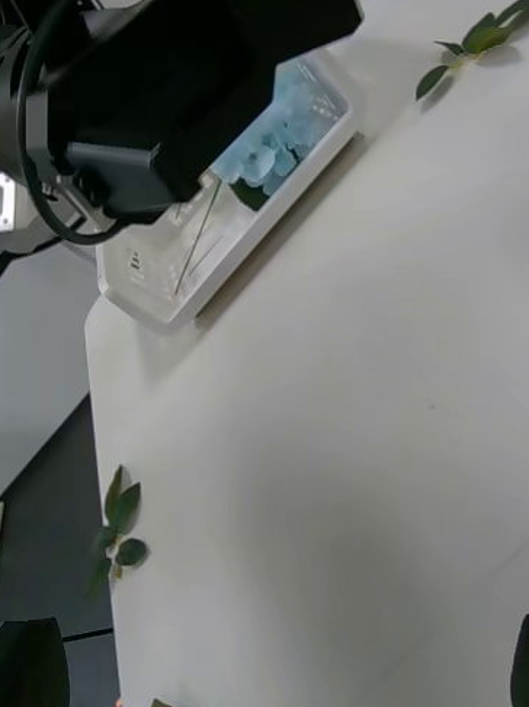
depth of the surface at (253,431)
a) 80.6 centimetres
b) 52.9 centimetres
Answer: b
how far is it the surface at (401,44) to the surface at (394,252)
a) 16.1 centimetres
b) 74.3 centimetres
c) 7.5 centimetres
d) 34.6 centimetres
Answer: d
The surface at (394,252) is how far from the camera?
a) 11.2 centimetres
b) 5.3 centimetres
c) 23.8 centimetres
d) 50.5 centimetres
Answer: d
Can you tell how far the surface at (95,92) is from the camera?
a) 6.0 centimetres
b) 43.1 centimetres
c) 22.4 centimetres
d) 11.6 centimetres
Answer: c
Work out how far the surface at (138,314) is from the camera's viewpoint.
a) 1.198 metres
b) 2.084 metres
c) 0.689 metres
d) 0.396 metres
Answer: c
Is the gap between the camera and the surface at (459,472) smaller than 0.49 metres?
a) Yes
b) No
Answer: a
